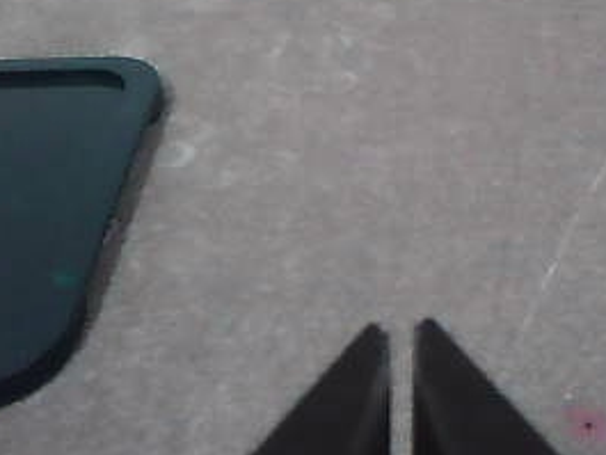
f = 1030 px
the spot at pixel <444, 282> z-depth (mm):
298
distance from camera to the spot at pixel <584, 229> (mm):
311
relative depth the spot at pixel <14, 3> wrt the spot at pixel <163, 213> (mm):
120
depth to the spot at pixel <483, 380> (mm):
106
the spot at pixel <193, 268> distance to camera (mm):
312
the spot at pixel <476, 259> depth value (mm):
305
